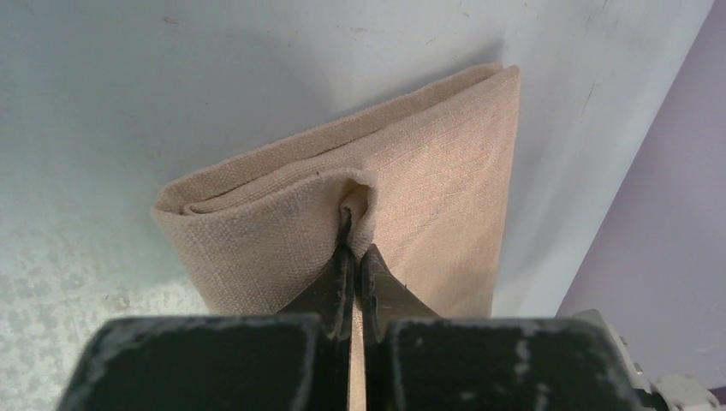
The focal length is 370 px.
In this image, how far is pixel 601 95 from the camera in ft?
0.95

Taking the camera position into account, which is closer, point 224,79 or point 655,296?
point 224,79

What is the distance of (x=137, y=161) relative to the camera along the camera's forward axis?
0.09 meters

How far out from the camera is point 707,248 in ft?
1.50

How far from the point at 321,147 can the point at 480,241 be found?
0.418 feet

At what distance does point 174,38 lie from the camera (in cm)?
8.8

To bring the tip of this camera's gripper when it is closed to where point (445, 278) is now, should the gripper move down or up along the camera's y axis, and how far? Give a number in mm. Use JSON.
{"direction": "down", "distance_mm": 24}

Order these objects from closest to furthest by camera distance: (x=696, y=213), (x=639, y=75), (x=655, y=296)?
(x=639, y=75) < (x=696, y=213) < (x=655, y=296)

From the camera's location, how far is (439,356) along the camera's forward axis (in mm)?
32

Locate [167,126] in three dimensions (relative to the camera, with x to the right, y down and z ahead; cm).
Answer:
(-5.1, -2.1, 9.5)

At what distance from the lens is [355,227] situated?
13.0 cm

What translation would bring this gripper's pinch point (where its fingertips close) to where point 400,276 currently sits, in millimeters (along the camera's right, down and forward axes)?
(19, 17, 34)

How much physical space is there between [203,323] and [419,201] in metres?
0.14

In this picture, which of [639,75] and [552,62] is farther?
[639,75]

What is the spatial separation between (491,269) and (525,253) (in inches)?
4.48

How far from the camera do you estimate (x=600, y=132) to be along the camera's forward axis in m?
0.33

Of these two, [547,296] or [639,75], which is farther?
[547,296]

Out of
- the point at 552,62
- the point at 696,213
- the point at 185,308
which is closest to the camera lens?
the point at 185,308

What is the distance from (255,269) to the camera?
0.11 metres

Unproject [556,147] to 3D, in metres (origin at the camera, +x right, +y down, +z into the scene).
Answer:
(0.143, -0.044, 0.273)

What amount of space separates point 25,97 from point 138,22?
2.8cm

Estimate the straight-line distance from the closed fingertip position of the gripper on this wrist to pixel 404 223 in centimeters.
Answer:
2.7

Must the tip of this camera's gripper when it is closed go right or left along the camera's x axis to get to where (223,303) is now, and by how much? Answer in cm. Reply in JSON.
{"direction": "left", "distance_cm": 4.3}

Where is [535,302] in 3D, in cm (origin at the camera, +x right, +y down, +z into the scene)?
(20.7, 11.6, 44.3)

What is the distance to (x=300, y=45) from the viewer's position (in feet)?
0.36

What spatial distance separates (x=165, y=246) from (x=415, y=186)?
3.75 inches

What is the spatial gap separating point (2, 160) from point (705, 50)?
0.61m
